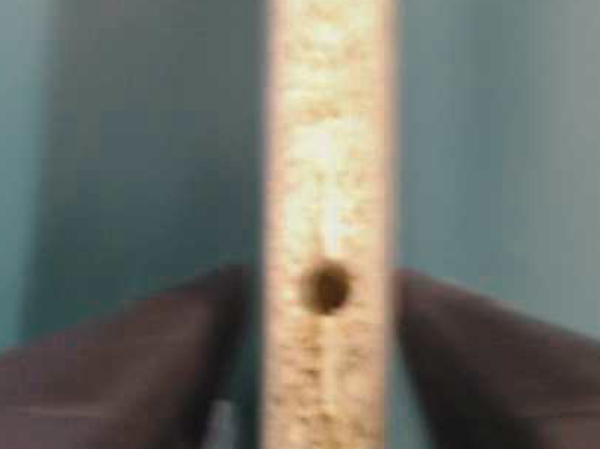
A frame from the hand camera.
- What distance separates pixel (327, 126) from the camera in millimeters? Tell me briefly.
- Roughly 126 millimeters from the viewpoint.
- Distance from camera to pixel (135, 247): does it exceed 110 millimeters? Reply YES or NO.
- YES
- Say which is more distant from the camera: pixel (175, 48) or pixel (308, 203). Answer in a sentence.
- Pixel (175, 48) is the farther one.
- Give me the range from the camera to pixel (49, 309). [millimeters] Tell me briefly.
- 172 millimeters, roughly.
- Tell me which of pixel (157, 247) and pixel (327, 73) is more distant from the lens. Answer in a sentence.
- My answer is pixel (157, 247).
- Tell me how far it is between pixel (49, 309) and pixel (175, 48). [millimeters] Tell me briefly.
- About 55 millimeters, straight-line.
